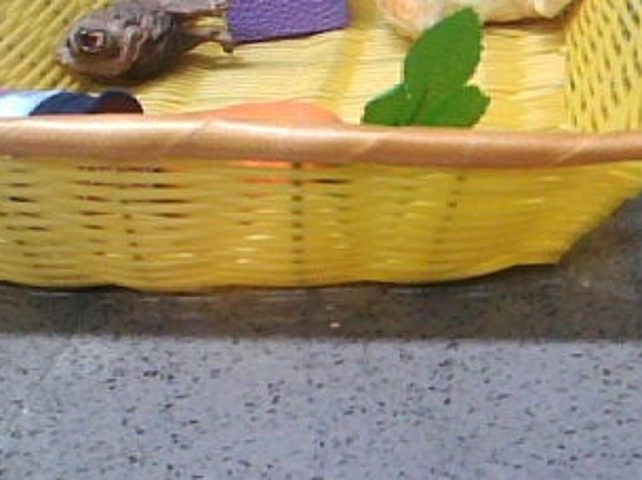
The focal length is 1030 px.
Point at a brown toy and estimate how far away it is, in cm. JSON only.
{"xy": [129, 38], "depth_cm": 45.1}
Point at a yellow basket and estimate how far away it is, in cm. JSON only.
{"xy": [619, 89], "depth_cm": 34.2}
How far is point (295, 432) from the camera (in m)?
0.254
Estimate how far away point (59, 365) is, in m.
0.287
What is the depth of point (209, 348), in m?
0.290
